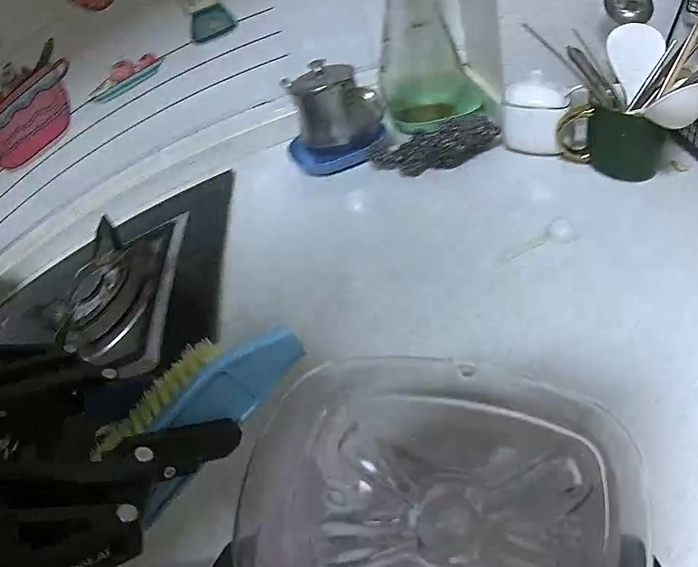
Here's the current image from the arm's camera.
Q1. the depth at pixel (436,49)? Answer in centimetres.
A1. Its depth is about 47.6 centimetres.

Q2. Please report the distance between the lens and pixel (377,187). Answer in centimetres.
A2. Pixel (377,187) sits about 48.8 centimetres away.

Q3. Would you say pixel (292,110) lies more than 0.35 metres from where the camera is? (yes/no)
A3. Yes.

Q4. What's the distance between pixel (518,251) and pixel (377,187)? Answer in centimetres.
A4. I'd say 18.5 centimetres.

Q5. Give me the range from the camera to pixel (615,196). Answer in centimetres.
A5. Its depth is about 38.4 centimetres.

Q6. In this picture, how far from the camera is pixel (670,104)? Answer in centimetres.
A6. That's 28.3 centimetres.

